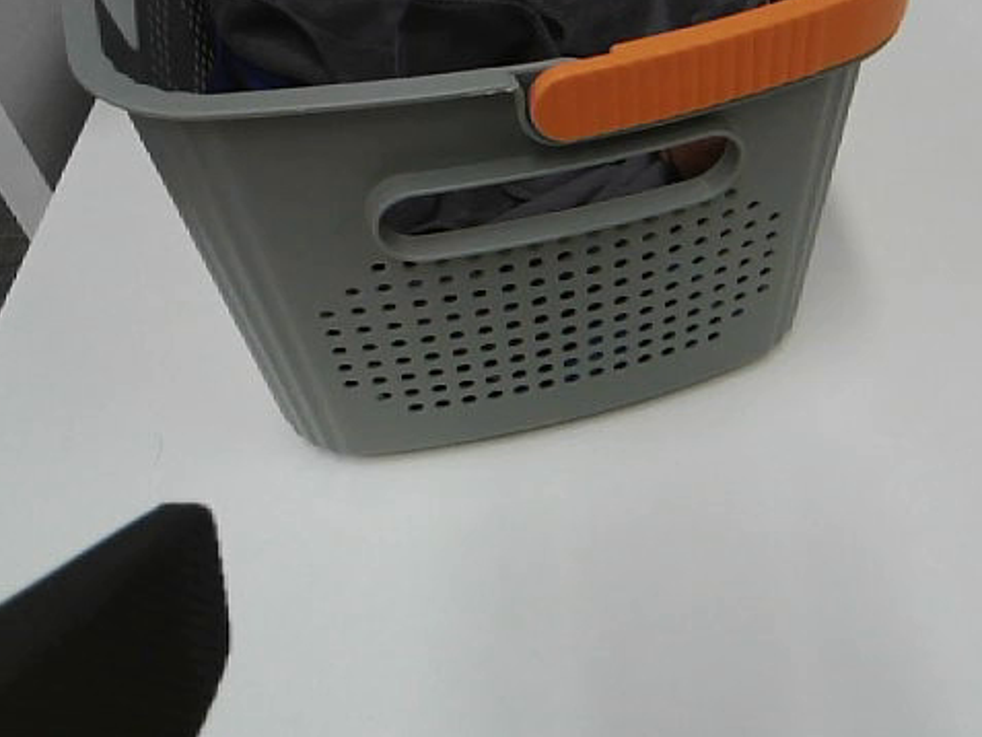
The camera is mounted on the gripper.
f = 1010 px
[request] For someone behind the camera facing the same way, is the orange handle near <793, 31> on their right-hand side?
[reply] yes
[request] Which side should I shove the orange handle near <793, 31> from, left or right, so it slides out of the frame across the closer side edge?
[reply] left
